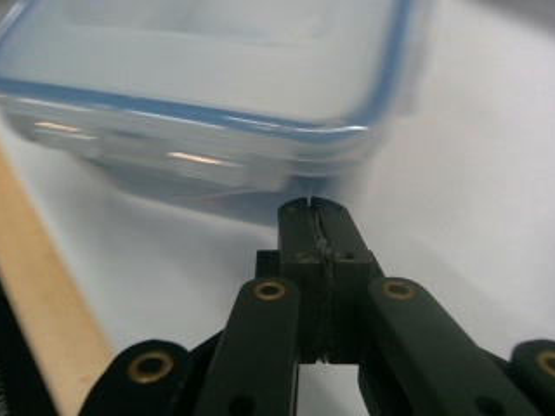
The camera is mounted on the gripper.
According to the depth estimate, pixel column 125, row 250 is 6.0 inches from the camera.
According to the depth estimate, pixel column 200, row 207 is 6.2 inches from the camera.
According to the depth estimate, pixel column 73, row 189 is 6.7 inches from the camera.
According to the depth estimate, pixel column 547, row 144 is 5.8 inches from the camera.
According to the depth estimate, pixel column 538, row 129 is 6.0 inches from the camera.
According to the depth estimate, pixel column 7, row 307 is 9.2 inches from the camera.
